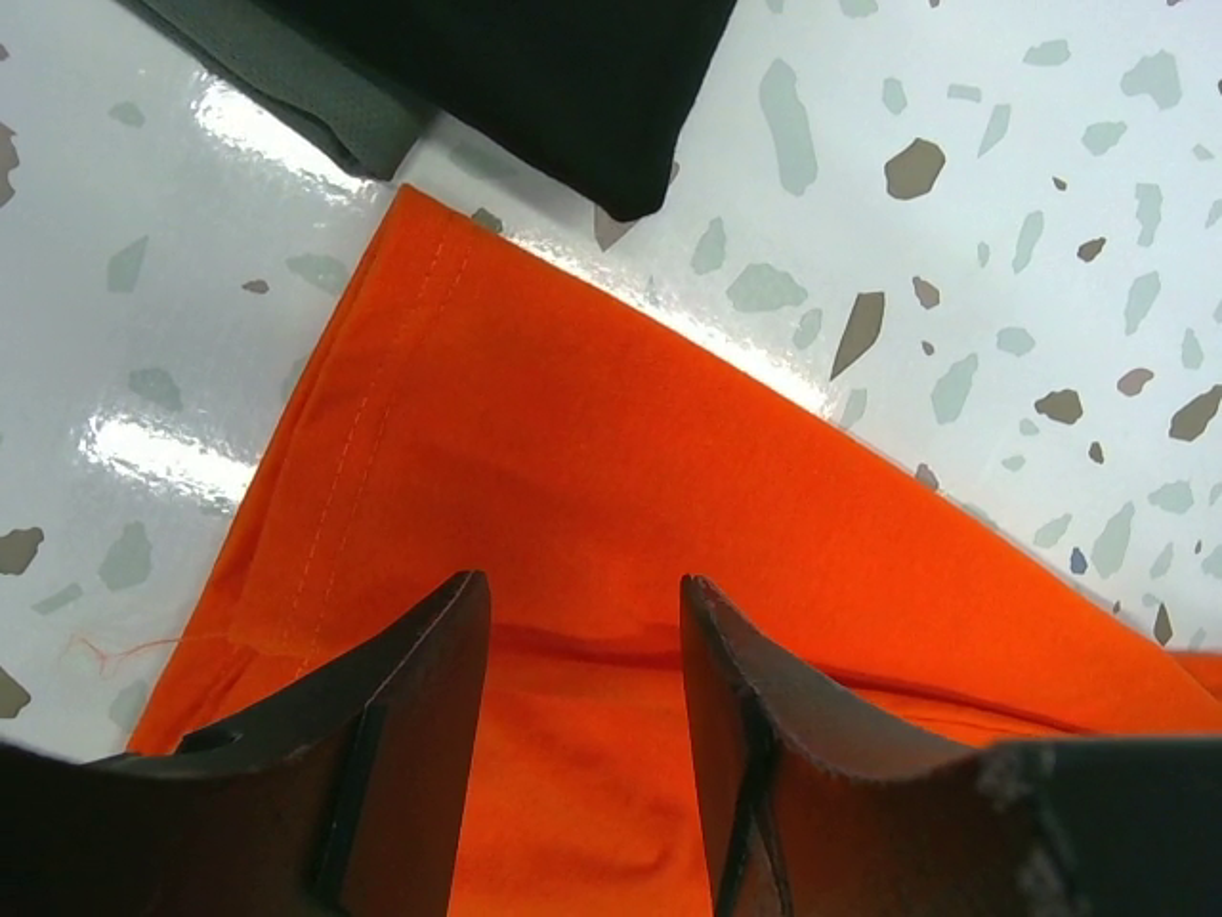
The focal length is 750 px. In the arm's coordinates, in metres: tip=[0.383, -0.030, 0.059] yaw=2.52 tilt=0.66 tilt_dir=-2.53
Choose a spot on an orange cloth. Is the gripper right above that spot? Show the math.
Orange cloth: pixel (493, 419)
Going straight down, the gripper lands at: (547, 524)
Error right in the image ~ -0.012 m
Error up in the image ~ 0.027 m
Image right, in the arm's axes = (cos(yaw), sin(yaw)) = (cos(2.52), sin(2.52)) = (-0.813, 0.582)
Image up, in the arm's axes = (-sin(yaw), cos(yaw)) = (-0.582, -0.813)
Move = error right * image right + error up * image up = -0.012 * (-0.813, 0.582) + 0.027 * (-0.582, -0.813) = (-0.006, -0.029) m
Goal = tip + move = (0.383, -0.030) + (-0.006, -0.029) = (0.377, -0.059) m
Length of the move = sqrt((-0.006)**2 + (-0.029)**2) = 0.030 m
Lined up (within 0.02 m)? 0.030 >= 0.02, so no
